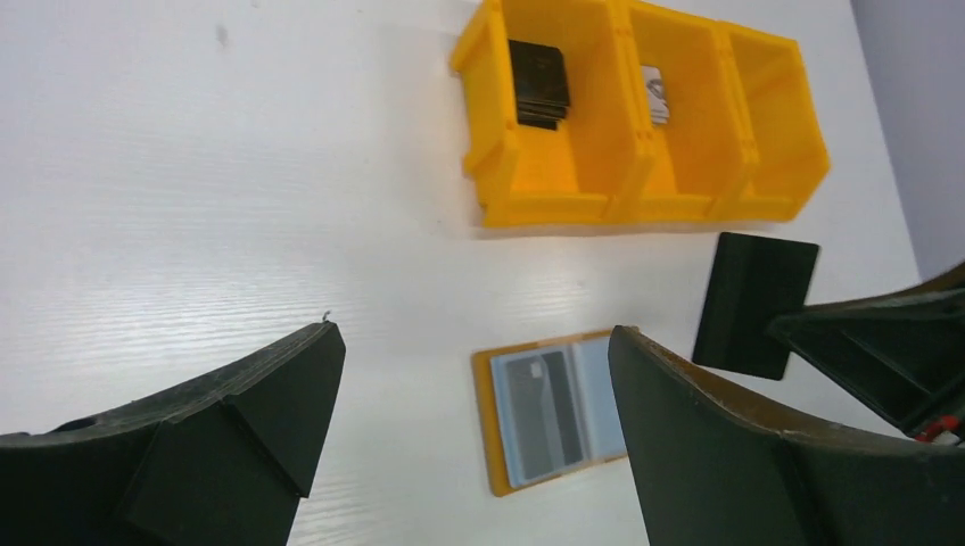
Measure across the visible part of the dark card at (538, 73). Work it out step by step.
Real span ≈ 5.2 cm
Edge pixels: (535, 45), (543, 102)
Span in pixels = √((543 - 535)² + (102 - 45)²) = 58 px
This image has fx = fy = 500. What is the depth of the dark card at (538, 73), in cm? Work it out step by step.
Distance from the camera = focal length × real span / span in pixels = 500 × 5.2 / 58 = 44.8 cm
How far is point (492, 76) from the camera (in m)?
0.342
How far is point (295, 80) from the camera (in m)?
0.348
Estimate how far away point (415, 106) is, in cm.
38.5
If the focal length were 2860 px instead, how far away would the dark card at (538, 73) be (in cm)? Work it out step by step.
Distance from the camera = focal length × real span / span in pixels = 2860 × 5.2 / 58 = 256.4 cm
